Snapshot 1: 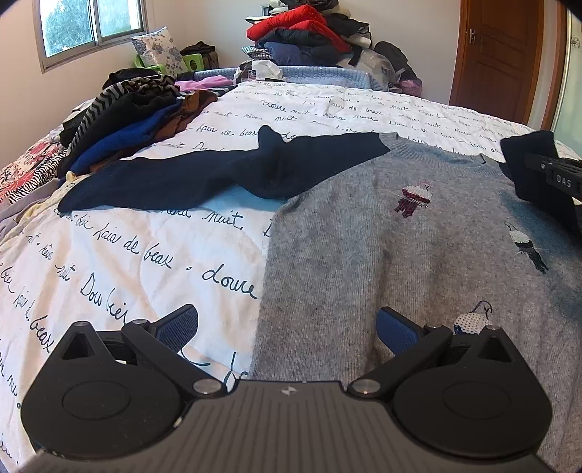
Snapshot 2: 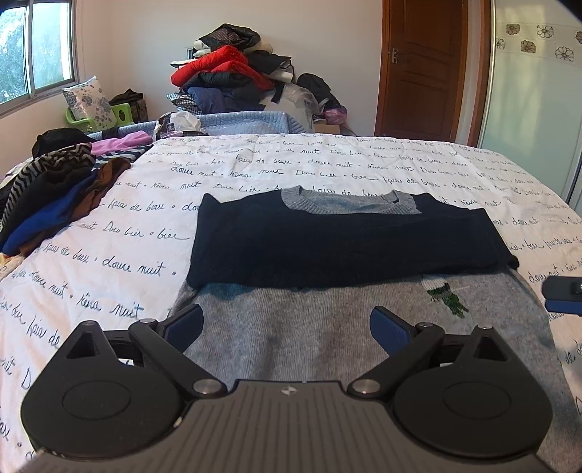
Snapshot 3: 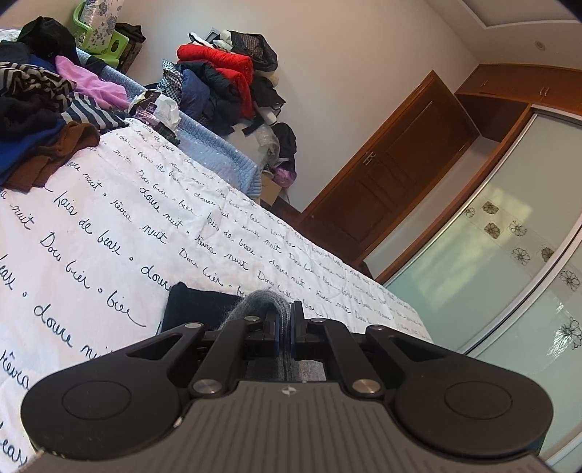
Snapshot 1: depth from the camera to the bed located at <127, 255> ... 22.9 centimeters
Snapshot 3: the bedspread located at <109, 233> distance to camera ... 29.0 centimeters
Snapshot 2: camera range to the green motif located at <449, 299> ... 24.2 centimeters
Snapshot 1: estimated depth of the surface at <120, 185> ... 30.3 centimeters
